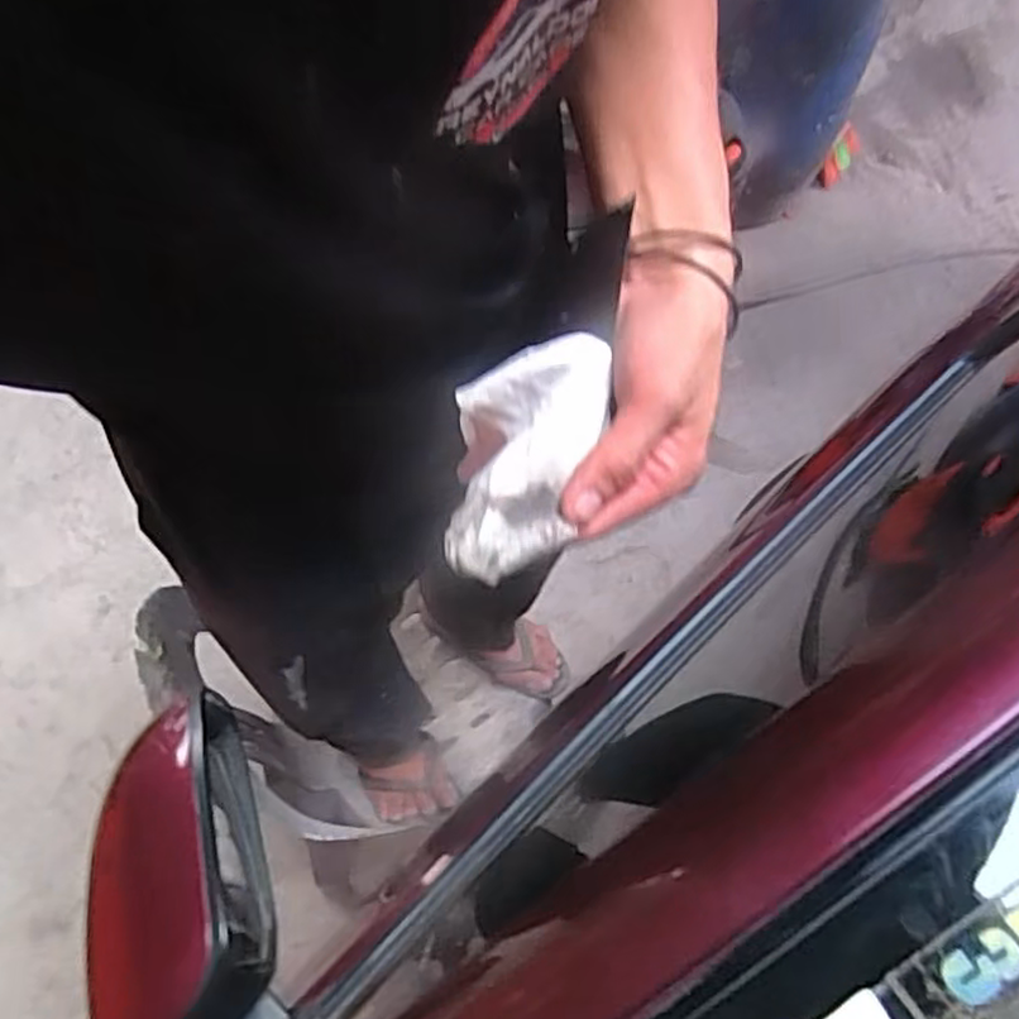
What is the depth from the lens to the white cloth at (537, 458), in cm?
38.4
